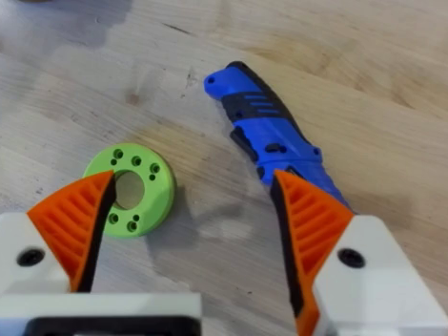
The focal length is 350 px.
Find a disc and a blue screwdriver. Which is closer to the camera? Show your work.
Disc: at (130, 191), depth ≈ 33.5 cm
Blue screwdriver: at (268, 129), depth ≈ 28.8 cm
Compare the depths: 28.8 < 33.5
Answer: blue screwdriver
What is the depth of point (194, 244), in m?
0.33
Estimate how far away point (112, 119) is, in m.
0.35
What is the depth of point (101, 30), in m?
0.37
